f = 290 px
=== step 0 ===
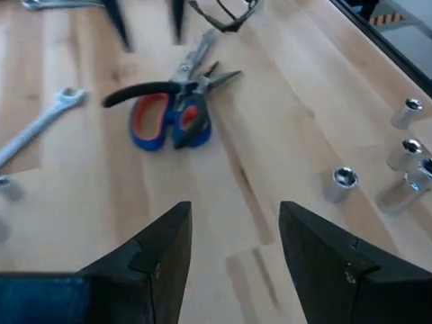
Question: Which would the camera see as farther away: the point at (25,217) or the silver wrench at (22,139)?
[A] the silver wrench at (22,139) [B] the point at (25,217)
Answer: A

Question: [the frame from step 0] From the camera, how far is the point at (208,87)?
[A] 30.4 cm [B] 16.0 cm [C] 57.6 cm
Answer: A

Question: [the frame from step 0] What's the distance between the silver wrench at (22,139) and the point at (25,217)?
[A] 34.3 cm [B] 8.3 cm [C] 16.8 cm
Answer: B

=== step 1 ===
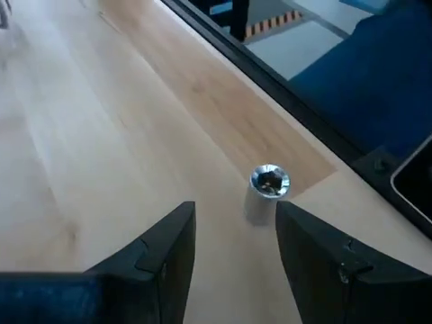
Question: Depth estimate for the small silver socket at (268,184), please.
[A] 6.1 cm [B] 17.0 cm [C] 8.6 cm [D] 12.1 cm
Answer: D

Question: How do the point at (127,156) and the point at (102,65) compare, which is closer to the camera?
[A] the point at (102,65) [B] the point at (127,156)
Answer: B

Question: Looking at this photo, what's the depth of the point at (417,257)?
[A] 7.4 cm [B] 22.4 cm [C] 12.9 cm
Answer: C

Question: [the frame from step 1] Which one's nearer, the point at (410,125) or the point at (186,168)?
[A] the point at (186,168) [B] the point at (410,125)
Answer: A

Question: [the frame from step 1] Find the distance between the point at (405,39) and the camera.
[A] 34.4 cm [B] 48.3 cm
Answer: B

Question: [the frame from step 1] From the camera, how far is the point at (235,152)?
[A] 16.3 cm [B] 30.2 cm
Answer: A

